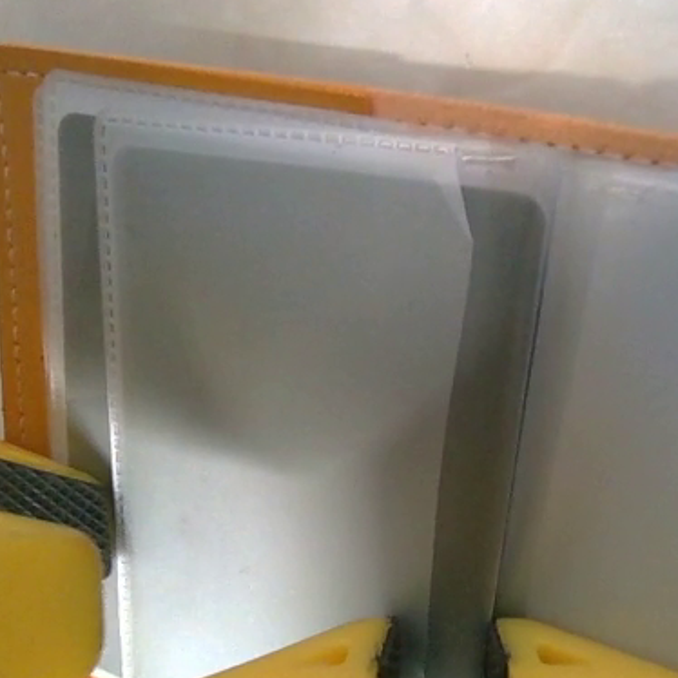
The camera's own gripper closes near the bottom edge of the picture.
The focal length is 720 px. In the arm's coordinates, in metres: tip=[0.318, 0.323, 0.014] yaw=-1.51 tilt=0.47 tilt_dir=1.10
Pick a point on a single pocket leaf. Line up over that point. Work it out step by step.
Single pocket leaf: at (461, 541)
Spot straight below the gripper: (449, 650)
Gap right in the picture ≈ 0.002 m
Gap up in the picture ≈ 0.016 m
Picture right, in the arm's axes = (cos(yaw), sin(yaw)) = (cos(-1.51), sin(-1.51)) = (0.061, -0.998)
Picture up, in the arm's axes = (-sin(yaw), cos(yaw)) = (0.998, 0.061)
Move = gap right * picture right + gap up * picture up = 0.002 * (0.061, -0.998) + 0.016 * (0.998, 0.061) = (0.016, -0.001) m
Target = tip + move = (0.318, 0.323) + (0.016, -0.001) = (0.334, 0.322) m
Length of the move = sqrt(0.016^2 + (-0.001)^2) = 0.016 m
Lined up to begin with (within 0.02 m)? 0.016 < 0.02, so yes
